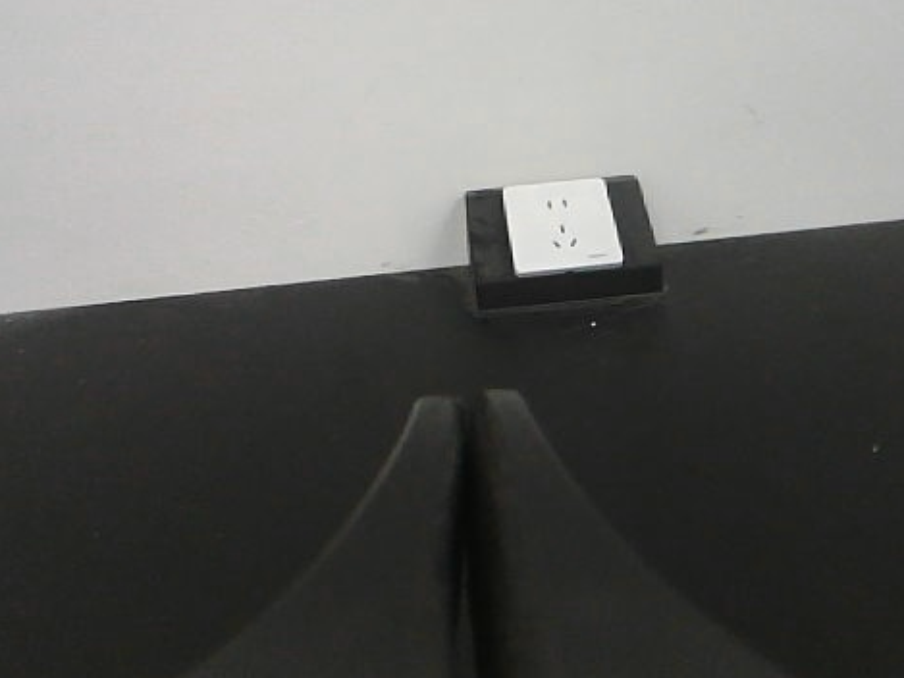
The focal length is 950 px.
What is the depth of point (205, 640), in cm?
45.1
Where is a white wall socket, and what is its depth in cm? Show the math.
Position in the image: (561, 222)
Opposite edges: (508, 232), (614, 221)
Apparent span = sqrt((614 - 508)^2 + (232 - 221)^2) = 107 px
Physical span: about 8.5 cm
Distance = focal length * physical span / apparent span = 950 * 8.5 / 107 = 75.5 cm
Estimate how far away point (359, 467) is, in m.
0.566
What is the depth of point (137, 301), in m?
0.807
